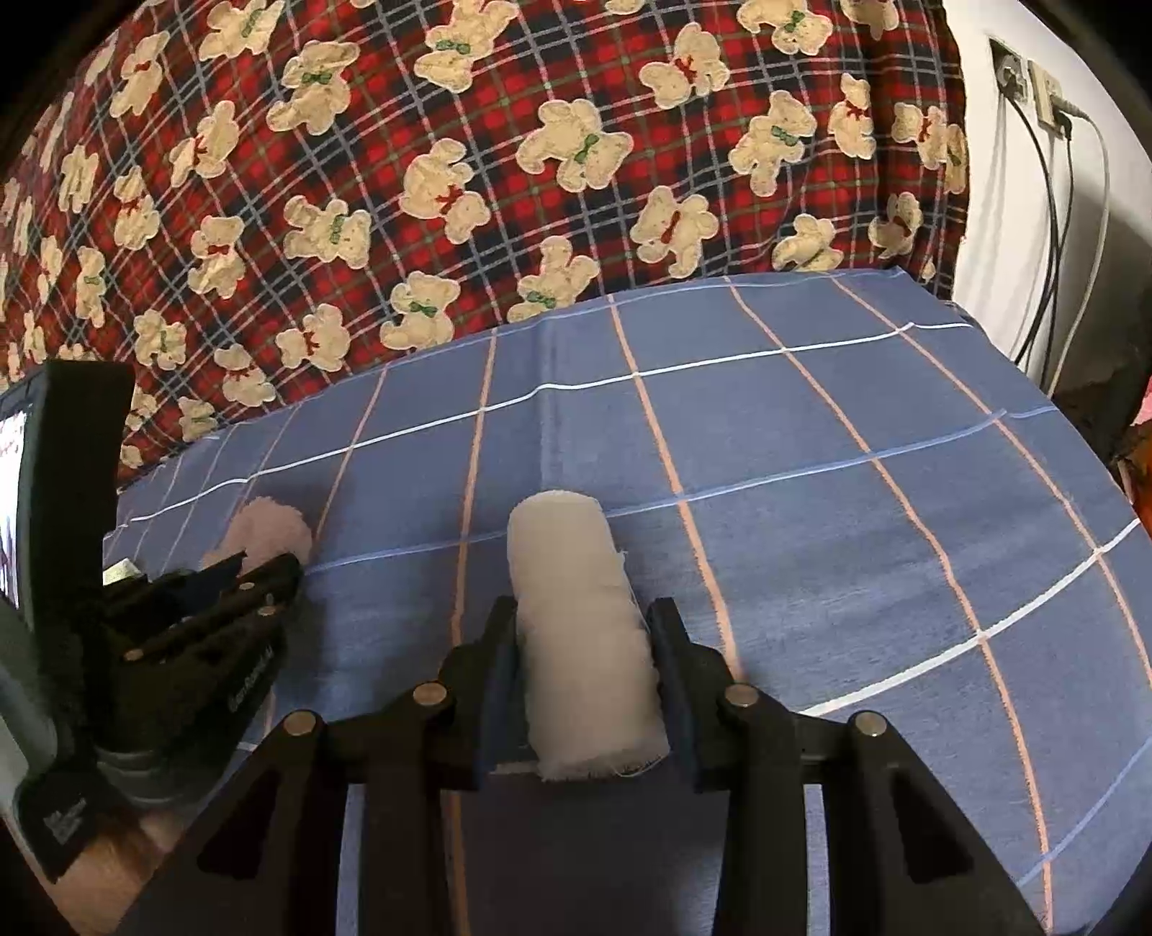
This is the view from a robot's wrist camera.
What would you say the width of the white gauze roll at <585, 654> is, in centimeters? Approximately 3.2 centimeters.
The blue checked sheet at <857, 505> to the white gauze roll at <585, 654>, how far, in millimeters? The distance is about 122 millimeters.
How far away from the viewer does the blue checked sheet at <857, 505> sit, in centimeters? Looks like 14.8 centimeters.
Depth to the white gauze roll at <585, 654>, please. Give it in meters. The depth is 0.098 meters.
